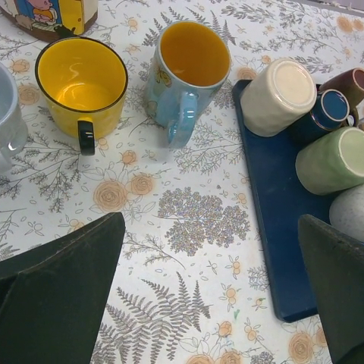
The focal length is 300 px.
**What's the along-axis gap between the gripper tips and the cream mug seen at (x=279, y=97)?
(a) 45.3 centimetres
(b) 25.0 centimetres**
(b)

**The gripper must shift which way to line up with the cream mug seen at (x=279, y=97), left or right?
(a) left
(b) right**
(b)

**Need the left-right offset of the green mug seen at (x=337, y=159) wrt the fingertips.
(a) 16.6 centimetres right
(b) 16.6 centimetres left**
(a)

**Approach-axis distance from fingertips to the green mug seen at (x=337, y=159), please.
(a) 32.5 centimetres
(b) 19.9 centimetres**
(b)

